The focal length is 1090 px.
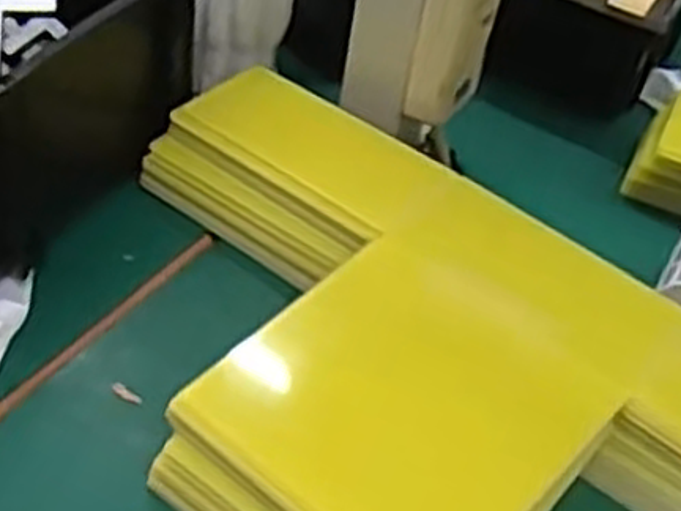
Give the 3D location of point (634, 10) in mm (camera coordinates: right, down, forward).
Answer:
(174, -148, 688)

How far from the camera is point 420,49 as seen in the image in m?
0.595

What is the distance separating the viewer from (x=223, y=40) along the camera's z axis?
0.650 metres

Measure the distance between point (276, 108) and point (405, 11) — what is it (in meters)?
0.085

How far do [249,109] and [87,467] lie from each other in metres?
0.224

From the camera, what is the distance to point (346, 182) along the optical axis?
584mm

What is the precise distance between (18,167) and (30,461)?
0.141m

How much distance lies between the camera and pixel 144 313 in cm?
55.1

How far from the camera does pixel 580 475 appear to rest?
19.81 inches

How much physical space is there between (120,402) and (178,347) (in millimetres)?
46

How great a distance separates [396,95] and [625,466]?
0.236 m

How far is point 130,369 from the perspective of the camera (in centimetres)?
52.2

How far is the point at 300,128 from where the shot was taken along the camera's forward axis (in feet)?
1.948

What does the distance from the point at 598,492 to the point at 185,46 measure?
31.4 centimetres

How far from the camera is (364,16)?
60.3 centimetres

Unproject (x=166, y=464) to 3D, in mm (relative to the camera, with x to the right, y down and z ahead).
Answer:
(-75, 90, 467)

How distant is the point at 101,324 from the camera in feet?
1.782

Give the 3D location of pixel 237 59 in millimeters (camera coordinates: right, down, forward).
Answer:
(-63, -119, 659)
